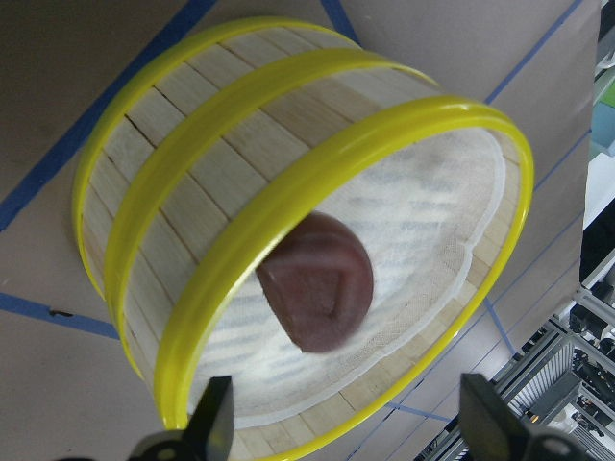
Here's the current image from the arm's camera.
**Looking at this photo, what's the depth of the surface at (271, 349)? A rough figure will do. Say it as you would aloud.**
Two hundred forty-nine millimetres

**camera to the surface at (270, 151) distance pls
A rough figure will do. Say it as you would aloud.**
One hundred fifty-two millimetres

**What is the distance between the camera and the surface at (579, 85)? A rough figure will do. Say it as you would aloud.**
Four hundred eighty-eight millimetres

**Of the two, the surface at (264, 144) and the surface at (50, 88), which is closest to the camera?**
The surface at (264, 144)

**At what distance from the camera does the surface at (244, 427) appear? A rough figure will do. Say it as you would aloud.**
Two hundred fifty-one millimetres

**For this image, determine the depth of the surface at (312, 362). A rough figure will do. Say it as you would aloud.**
Two hundred eighty-eight millimetres

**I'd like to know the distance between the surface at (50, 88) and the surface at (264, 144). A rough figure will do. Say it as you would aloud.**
One hundred seven millimetres

